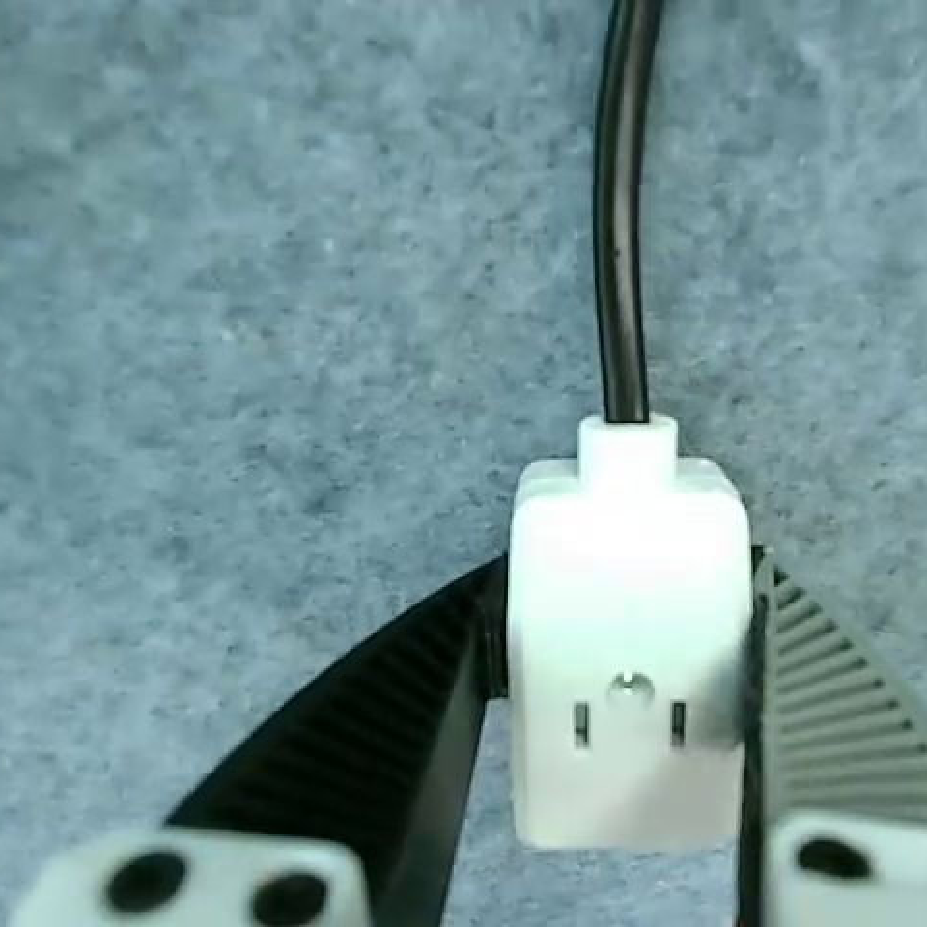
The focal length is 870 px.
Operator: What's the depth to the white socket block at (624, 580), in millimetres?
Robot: 109 millimetres
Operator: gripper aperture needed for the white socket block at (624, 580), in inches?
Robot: 1.2 inches
